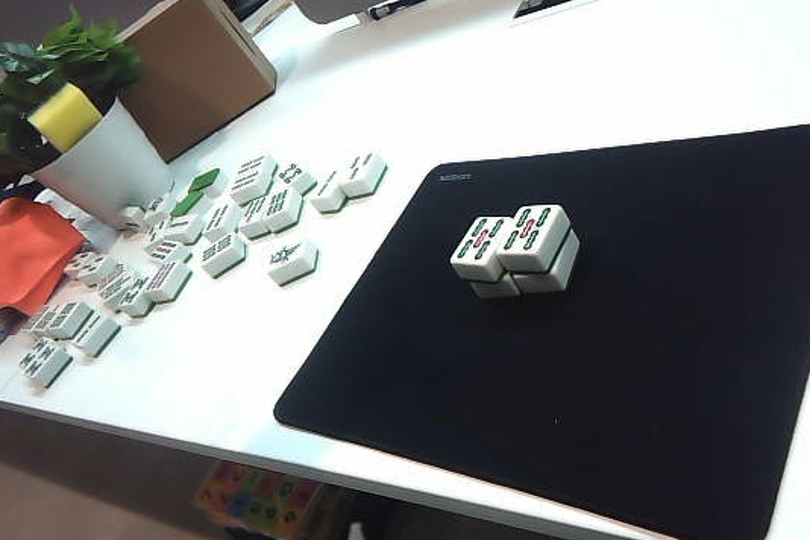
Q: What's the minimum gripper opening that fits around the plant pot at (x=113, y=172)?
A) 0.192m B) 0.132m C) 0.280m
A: B
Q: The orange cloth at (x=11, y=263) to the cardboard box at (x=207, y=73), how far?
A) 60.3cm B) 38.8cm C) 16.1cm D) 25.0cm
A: B
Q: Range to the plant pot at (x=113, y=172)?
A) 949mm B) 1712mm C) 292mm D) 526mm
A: A
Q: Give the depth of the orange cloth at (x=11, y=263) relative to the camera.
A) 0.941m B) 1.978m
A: A
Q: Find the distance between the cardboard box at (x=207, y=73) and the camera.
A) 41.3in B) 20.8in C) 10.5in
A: A
